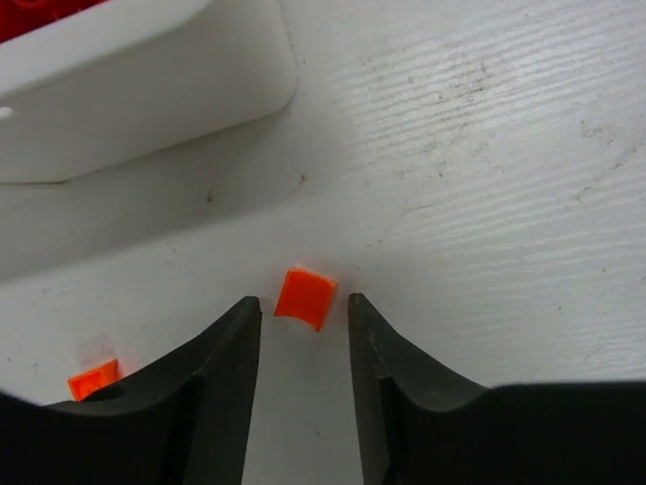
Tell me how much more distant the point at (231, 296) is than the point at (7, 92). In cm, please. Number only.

9.5

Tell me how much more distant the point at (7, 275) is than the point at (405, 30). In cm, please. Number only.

3.1

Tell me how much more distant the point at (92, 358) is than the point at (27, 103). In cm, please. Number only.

9.3

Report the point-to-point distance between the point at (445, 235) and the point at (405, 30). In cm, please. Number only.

6.5

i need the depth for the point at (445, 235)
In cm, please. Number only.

14.6

